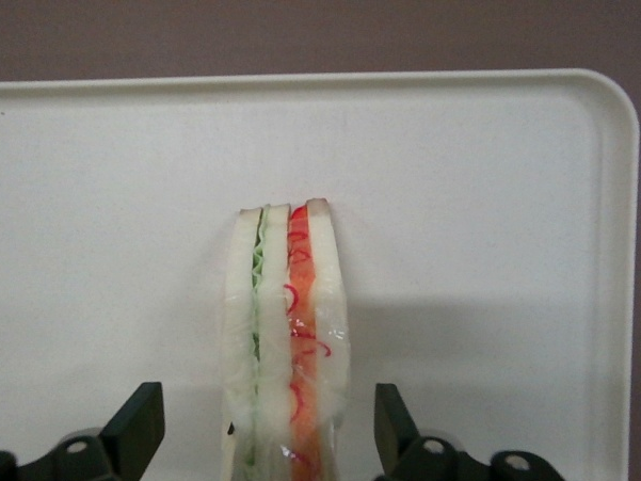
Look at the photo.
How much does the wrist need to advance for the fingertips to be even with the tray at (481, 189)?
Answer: About 0.067 m.
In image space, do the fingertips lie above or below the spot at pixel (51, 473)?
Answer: Above.
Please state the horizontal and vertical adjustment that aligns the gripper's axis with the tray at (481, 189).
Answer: 0.107 m to the right and 0.080 m up.
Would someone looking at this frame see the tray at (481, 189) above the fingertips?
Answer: Yes.
